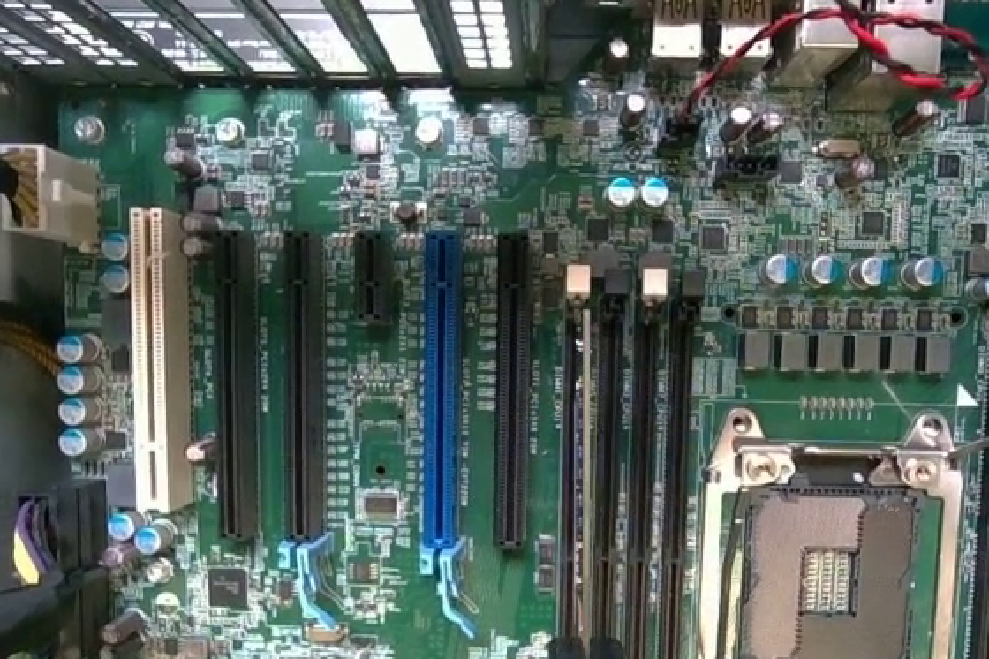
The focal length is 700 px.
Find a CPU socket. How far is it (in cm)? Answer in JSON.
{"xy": [834, 580], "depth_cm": 20.8}
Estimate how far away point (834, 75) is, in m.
0.19
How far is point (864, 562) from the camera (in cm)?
20.6
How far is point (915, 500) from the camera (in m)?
0.20
